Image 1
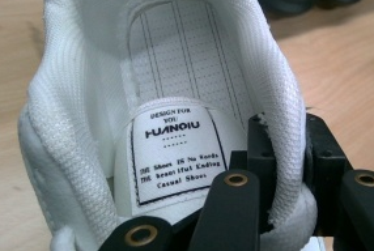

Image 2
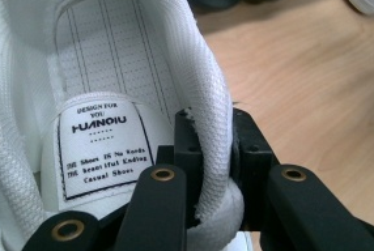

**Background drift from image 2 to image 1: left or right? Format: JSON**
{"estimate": "right"}

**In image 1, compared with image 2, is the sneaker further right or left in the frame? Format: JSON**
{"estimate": "right"}

